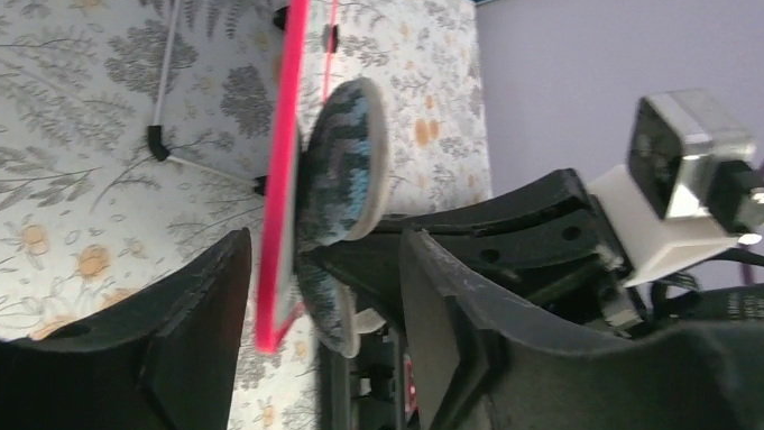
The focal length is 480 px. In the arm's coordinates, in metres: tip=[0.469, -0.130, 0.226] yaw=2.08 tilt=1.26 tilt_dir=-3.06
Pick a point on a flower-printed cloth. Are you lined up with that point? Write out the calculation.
Flower-printed cloth: at (29, 218)
Going straight down, the gripper lands at: (46, 252)
Gap right in the picture ≈ -0.010 m
Gap up in the picture ≈ 0.018 m
Picture right, in the arm's axes = (cos(yaw), sin(yaw)) = (cos(2.08), sin(2.08)) = (-0.487, 0.873)
Picture up, in the arm's axes = (-sin(yaw), cos(yaw)) = (-0.873, -0.487)
Move = gap right * picture right + gap up * picture up = -0.010 * (-0.487, 0.873) + 0.018 * (-0.873, -0.487) = (-0.011, -0.017) m
New position = tip + move = (0.469, -0.130) + (-0.011, -0.017) = (0.458, -0.147) m
Length of the move = sqrt((-0.011)^2 + (-0.017)^2) = 0.02025 m
Lined up (within 0.02 m)? 0.02025 >= 0.02, so no
